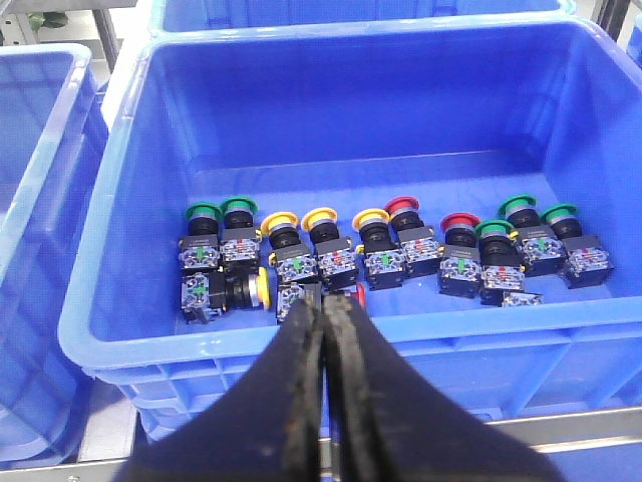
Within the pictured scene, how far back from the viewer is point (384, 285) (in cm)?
45.3

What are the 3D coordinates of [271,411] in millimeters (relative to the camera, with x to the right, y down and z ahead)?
(-7, 26, 67)

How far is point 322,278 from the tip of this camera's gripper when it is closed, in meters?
0.32

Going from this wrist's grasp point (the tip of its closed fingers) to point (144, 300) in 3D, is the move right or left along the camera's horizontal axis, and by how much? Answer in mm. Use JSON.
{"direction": "left", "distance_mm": 125}

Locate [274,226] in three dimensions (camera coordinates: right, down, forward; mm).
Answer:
(-45, 6, 467)

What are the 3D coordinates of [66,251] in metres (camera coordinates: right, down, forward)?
(-0.177, 0.021, 0.346)

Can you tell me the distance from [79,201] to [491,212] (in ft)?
1.26

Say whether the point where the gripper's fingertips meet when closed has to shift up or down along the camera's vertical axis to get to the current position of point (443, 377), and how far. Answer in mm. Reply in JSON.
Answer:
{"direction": "down", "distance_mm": 66}

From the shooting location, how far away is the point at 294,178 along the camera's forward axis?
1.805 ft

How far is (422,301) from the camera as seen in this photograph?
449 mm

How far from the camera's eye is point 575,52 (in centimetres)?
47.4

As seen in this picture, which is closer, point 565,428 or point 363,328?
point 363,328

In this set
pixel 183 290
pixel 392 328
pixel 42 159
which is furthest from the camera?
pixel 183 290

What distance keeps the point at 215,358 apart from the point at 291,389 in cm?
19.7

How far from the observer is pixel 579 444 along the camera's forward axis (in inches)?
14.22

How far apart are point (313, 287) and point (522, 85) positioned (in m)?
0.30

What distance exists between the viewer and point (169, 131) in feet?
1.53

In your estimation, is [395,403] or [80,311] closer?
[395,403]

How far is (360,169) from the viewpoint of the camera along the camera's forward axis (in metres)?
0.56

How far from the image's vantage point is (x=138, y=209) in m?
0.36

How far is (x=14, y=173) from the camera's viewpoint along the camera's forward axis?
0.53 meters

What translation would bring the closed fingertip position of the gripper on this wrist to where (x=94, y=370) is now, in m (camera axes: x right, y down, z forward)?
(-0.118, 0.045, 0.144)

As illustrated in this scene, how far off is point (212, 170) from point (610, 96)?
1.302 ft

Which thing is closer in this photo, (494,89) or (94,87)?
(94,87)

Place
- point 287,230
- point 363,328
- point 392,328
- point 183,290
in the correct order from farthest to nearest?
point 287,230 > point 183,290 > point 392,328 > point 363,328

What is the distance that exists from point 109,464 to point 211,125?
12.46 inches

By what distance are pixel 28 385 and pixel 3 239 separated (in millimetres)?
94
